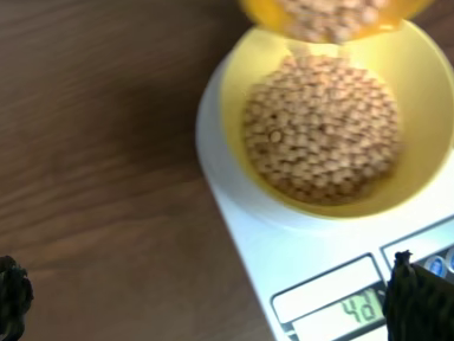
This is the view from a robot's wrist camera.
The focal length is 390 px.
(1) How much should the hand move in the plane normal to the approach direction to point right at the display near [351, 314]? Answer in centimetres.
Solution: You'd move 8.5cm right and 11.6cm down.
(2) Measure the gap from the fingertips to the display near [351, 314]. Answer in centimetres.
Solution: 17.0cm from the fingertips.
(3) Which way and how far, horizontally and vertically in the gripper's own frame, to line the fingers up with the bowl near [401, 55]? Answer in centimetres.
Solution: Go 10.7cm right and 2.6cm up.
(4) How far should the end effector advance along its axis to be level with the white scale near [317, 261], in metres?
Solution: 0.109m in the pointing direction.
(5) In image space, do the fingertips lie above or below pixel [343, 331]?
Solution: The fingertips appear above pixel [343, 331] in the frame.
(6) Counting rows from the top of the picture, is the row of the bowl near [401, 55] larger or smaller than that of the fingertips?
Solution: The row number is smaller for the bowl near [401, 55].
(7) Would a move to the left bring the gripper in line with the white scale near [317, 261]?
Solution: no
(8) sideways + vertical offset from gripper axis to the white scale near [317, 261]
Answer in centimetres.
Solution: Move the gripper 6.6cm right and 9.1cm down.
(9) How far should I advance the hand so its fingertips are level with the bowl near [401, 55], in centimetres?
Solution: 14.5cm forward.
